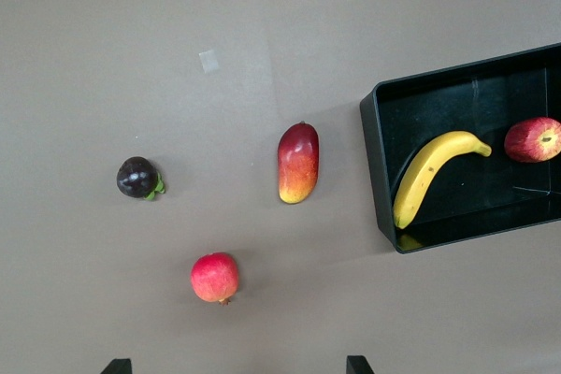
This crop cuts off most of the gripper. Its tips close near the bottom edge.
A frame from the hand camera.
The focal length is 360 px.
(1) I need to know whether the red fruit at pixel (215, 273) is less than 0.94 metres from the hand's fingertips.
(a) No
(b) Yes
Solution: (b) Yes
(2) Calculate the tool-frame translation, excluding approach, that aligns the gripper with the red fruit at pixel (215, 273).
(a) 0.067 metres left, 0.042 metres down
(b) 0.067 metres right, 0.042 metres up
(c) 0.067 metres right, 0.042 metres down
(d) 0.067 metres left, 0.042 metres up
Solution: (a) 0.067 metres left, 0.042 metres down
